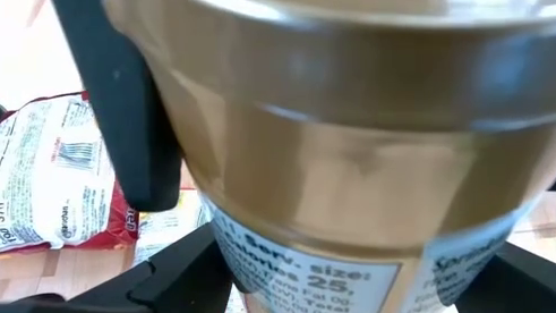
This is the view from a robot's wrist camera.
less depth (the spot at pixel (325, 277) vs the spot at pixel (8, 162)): the spot at pixel (325, 277)
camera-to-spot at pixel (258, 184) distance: 0.054 meters
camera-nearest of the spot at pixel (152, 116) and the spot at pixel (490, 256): the spot at pixel (152, 116)
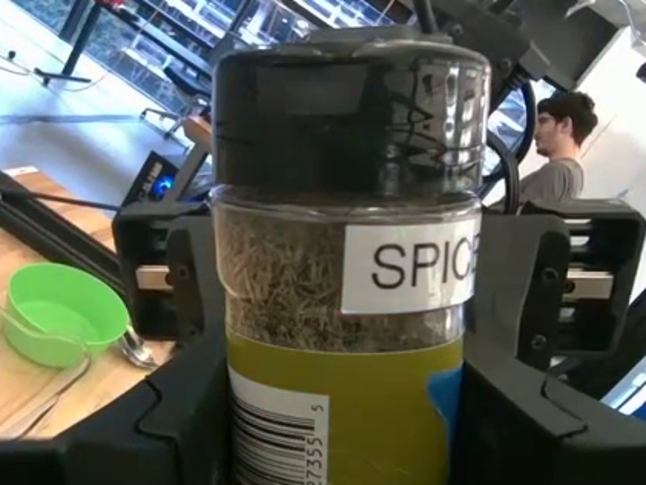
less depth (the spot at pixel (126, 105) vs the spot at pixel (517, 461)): the spot at pixel (517, 461)
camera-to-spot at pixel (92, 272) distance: 0.593 meters
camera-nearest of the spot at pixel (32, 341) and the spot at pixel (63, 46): the spot at pixel (32, 341)
